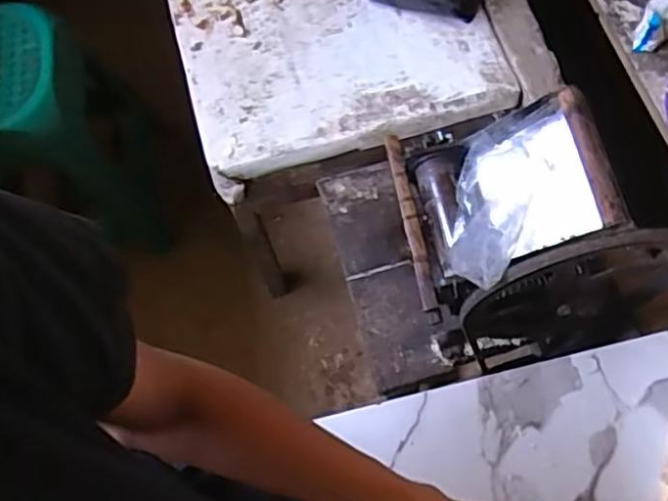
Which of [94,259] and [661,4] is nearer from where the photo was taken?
[94,259]

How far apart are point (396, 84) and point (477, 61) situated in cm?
14.8

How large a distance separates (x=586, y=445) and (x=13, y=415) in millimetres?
520

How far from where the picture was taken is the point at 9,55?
49.23 inches

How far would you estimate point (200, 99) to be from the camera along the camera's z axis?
109.9 cm

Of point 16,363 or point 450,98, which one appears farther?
point 450,98

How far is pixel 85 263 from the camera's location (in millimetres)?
374

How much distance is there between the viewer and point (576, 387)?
2.099 feet

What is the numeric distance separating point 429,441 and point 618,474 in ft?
0.607

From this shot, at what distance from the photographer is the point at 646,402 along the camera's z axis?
624 millimetres

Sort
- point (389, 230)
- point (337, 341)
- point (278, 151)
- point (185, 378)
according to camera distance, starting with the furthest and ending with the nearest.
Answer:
point (337, 341) → point (278, 151) → point (389, 230) → point (185, 378)

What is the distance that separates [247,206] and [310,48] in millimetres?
295

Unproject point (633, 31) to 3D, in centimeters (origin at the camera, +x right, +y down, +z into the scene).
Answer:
(50.8, -37.1, 105.6)

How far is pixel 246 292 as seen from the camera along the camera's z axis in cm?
157.2

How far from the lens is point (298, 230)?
162.2 cm

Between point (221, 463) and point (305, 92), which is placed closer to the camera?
point (221, 463)

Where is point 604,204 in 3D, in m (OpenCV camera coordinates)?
(0.267, -0.046, 0.615)

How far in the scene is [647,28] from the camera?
1.021m

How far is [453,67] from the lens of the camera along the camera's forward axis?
3.609ft

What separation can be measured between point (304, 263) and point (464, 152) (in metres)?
0.917

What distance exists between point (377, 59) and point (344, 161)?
0.616 feet

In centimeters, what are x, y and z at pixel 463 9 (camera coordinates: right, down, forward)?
(22.6, -41.5, 111.4)

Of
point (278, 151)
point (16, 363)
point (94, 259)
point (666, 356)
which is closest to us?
point (16, 363)
